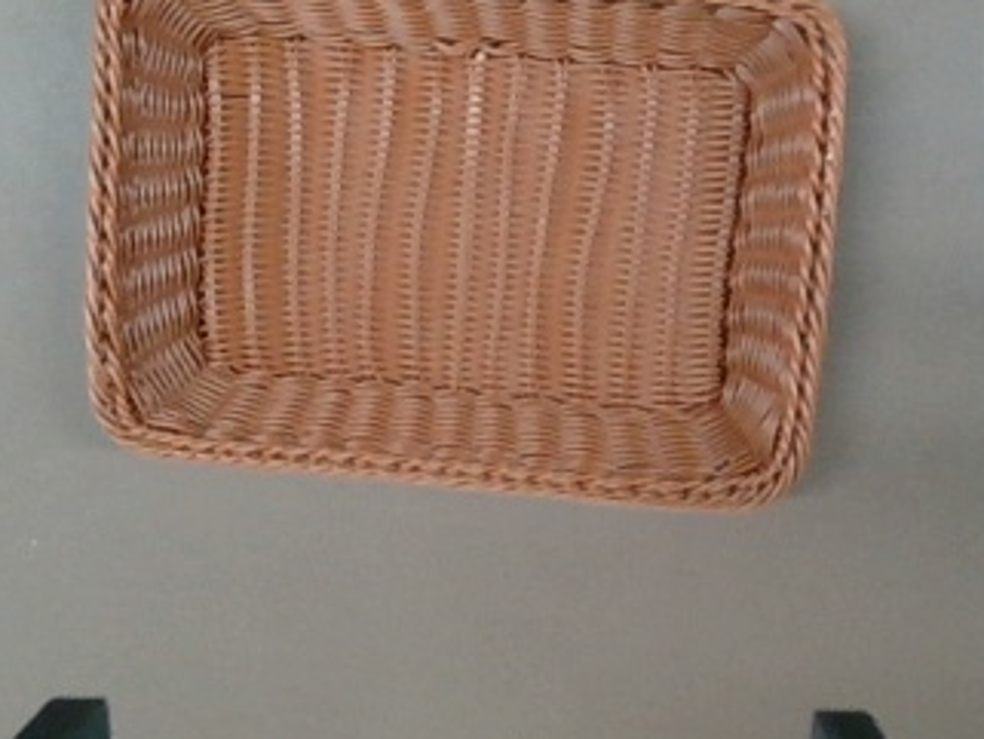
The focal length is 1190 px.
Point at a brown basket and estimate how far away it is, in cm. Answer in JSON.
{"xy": [449, 219], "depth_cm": 60.9}
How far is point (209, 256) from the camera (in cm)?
61.5
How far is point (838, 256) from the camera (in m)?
0.607
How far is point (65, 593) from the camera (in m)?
0.647
